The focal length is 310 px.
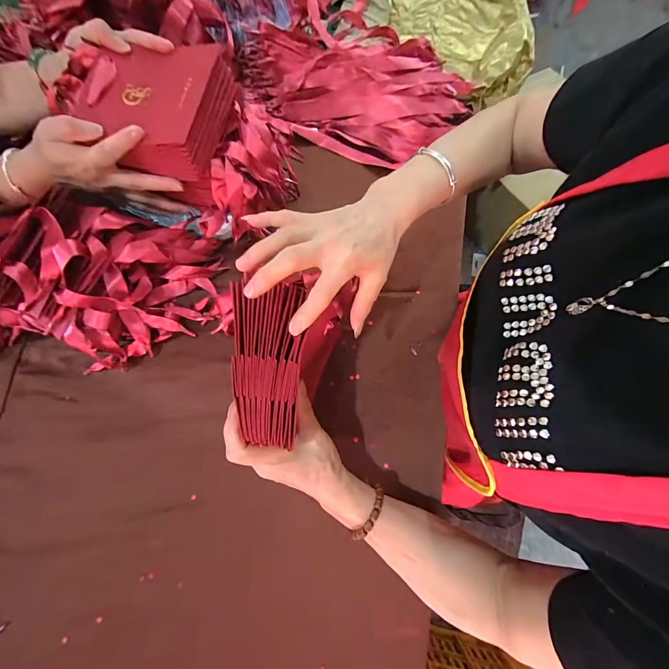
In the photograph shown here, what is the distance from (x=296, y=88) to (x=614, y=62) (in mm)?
425

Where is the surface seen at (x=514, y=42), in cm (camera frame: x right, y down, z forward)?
(29.1, -47.1, 50.2)

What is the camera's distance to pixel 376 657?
0.33 m

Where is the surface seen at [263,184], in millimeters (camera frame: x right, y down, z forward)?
(-92, -193, 402)

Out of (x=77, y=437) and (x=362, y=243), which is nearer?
(x=362, y=243)

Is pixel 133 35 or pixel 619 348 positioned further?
pixel 133 35

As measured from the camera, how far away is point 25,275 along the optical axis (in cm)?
32.9

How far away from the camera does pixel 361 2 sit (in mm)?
551

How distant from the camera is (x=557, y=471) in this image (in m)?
0.17

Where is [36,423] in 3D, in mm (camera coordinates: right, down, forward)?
(-373, 111, 389)

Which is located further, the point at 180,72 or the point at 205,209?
the point at 205,209

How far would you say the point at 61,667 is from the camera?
0.32 meters

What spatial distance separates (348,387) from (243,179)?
0.930 feet

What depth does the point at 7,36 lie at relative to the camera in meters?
0.50

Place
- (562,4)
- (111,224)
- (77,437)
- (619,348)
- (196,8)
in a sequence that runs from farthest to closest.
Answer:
(562,4) > (196,8) > (77,437) > (111,224) > (619,348)

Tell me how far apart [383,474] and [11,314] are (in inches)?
19.72

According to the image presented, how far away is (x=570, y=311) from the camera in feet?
0.62

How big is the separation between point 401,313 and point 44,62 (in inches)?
21.73

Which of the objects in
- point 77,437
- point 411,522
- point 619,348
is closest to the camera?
point 619,348

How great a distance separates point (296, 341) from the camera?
26.5 cm

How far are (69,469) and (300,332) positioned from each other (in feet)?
1.16

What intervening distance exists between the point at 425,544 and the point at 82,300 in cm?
41.8

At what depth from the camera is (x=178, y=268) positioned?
15.56 inches
